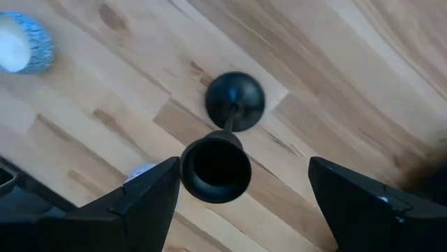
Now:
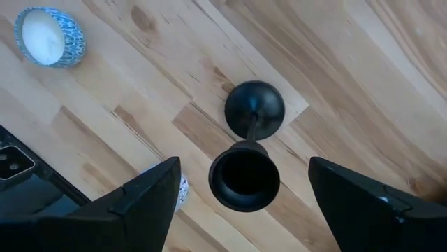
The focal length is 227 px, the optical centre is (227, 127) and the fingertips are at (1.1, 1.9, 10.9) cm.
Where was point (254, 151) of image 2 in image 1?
[223, 140]
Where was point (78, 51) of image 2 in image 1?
[47, 55]
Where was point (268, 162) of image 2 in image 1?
[238, 150]
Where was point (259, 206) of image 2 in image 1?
[233, 197]
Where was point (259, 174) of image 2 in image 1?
[231, 164]
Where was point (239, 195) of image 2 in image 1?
[213, 187]
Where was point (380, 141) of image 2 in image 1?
[362, 122]
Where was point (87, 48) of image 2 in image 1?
[57, 52]
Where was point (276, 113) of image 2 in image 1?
[257, 103]
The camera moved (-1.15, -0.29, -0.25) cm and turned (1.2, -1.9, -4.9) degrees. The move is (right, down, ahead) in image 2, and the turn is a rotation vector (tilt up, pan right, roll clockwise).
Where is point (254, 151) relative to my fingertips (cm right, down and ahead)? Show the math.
Same point in image 1: (223, 140)
Lens distortion: small
With the camera's turn undone = (223, 140) rotated by (-1.2, 1.9, 4.9) degrees = (229, 145)
Shift in x = 229 − 254 = -25 px
Pixels from centre = 229 − 227 = 2 px
Depth = (focal length × move right − pixels from centre × move ahead) / shift = (227 × (-1.15) − 2 × (-0.25)) / (-25) = (-261.05 − (-0.5)) / (-25) = -260.55 / (-25) = 10.4 cm
Right of the camera = (x − centre x) × depth / focal length = (254 − 227) × 10.4 / 227 = 1.2 cm
Down from the camera = (y − centre y) × depth / focal length = (151 − 127) × 10.4 / 227 = 1.1 cm
From the fingertips = (right, down, depth) − fingertips = (1.2, 1.1, 10.4) − (1.1, 1.9, 10.9) = (0.1, -0.8, -0.5) cm
Between the fingers? yes
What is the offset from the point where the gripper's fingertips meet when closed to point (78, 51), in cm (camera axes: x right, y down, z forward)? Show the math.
Same point in image 1: (47, 55)
Lens distortion: small
With the camera's turn undone = (47, 55) rotated by (-1.2, 1.9, 4.9) degrees = (66, 48)
Shift in x = 66 − 78 = -12 px
Pixels from centre = 66 − 227 = -161 px
Depth = (focal length × move right − pixels from centre × move ahead) / shift = (227 × (-1.15) − (-161) × (-0.25)) / (-12) = (-261.05 − 40.25) / (-12) = -301.3 / (-12) = 25.1 cm
Right of the camera ≈ -16.8 cm
Down from the camera ≈ -8.5 cm
From the fingertips = (right, down, depth) − fingertips = (-16.8, -8.5, 25.1) − (1.1, 1.9, 10.9) = (-17.9, -10.4, 14.2) cm
Between the fingers? no
